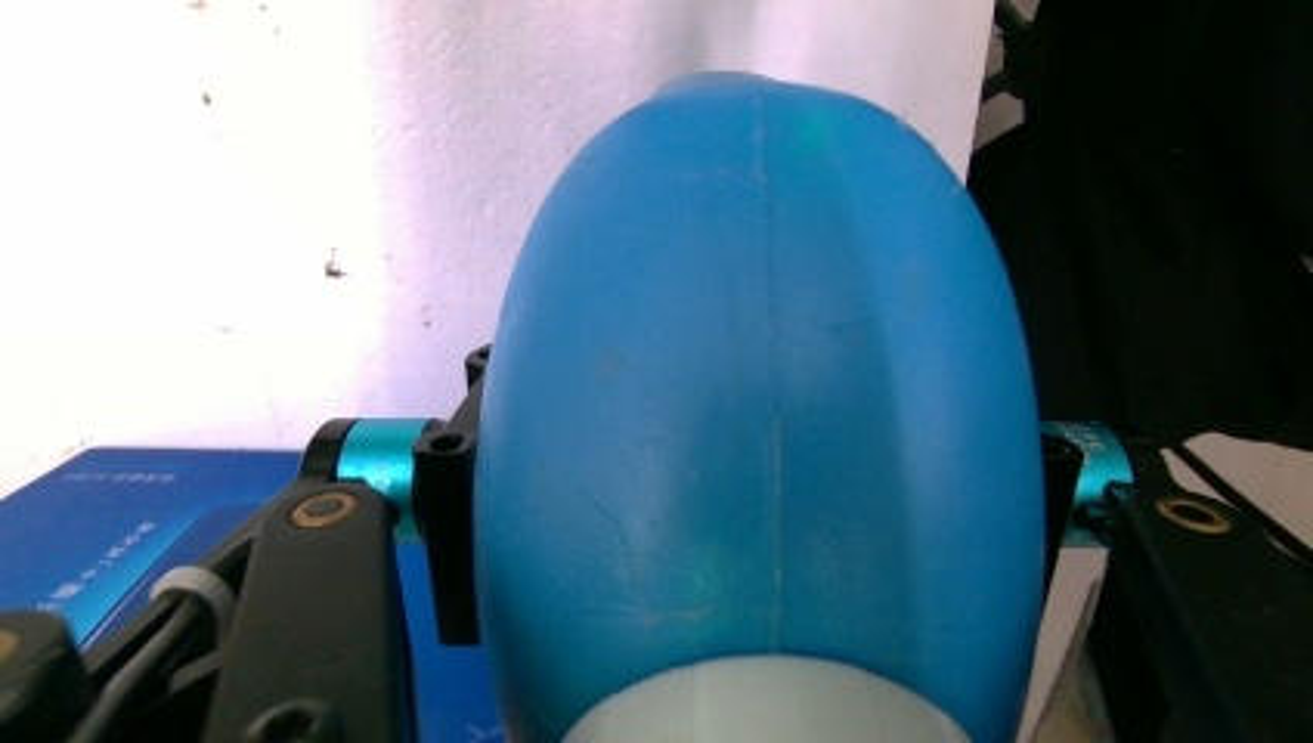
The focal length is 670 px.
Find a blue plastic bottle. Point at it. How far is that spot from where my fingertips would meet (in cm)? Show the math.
Where the fingertips would meet: pixel (714, 416), depth: about 11.4 cm
Blue plastic bottle: pixel (760, 496), depth: about 6.2 cm
Ahead = object depth - fingertip depth = 6.2 - 11.4 = -5.2 cm
Right of the fingertips: about 0.0 cm
Down from the fingertips: about 0.4 cm
Distance = sqrt(ahead^2 + right^2 + down^2) = sqrt((-5.2)^2 + 0.0^2 + 0.4^2) = 5.2 cm
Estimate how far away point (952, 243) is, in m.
0.071
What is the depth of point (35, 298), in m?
0.282
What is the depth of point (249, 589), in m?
0.061
